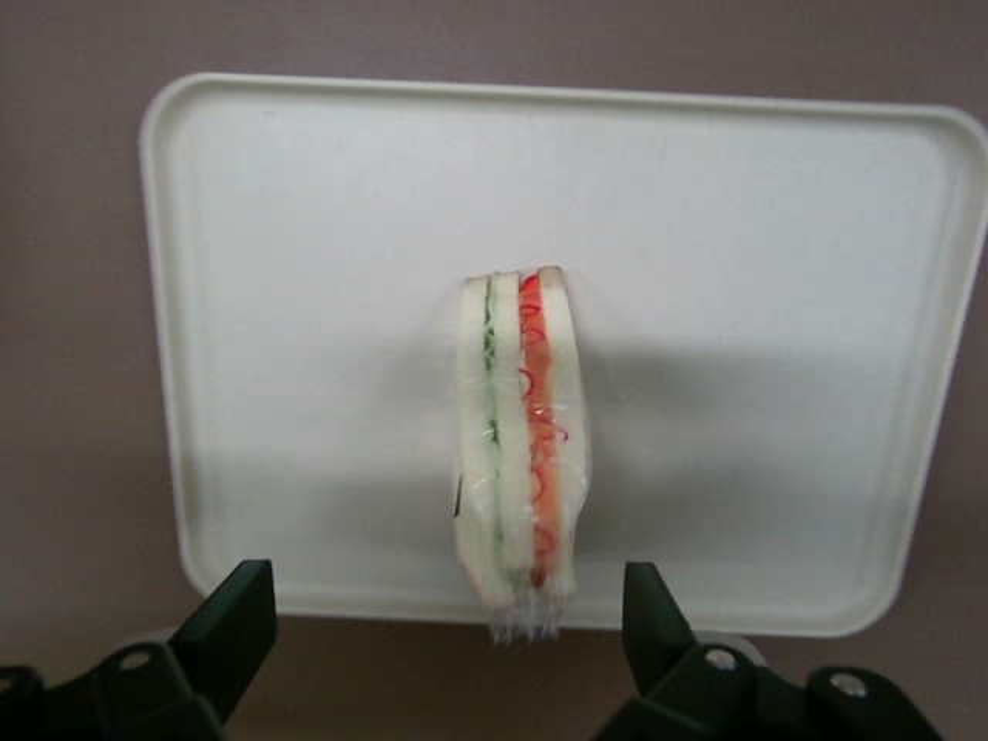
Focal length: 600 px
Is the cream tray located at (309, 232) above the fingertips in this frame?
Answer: yes
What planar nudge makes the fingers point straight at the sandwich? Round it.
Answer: right by 2cm, up by 1cm
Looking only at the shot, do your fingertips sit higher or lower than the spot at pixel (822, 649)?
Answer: higher
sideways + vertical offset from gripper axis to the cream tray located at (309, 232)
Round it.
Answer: left by 8cm, up by 10cm
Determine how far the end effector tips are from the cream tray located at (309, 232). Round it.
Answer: 19cm
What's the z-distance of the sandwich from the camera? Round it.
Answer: 24cm
